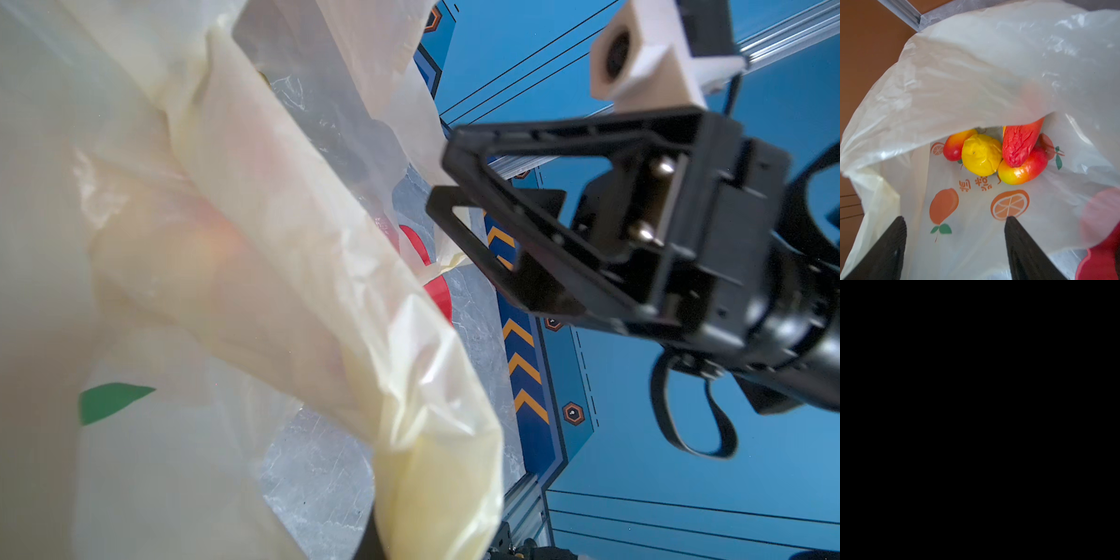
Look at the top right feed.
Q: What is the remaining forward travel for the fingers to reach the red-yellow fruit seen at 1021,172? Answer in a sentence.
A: The approach depth from the fingertips to the red-yellow fruit seen at 1021,172 is about 12.0 centimeters.
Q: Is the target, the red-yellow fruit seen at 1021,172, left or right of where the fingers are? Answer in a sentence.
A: Relative to the end effector, the red-yellow fruit seen at 1021,172 falls on the right.
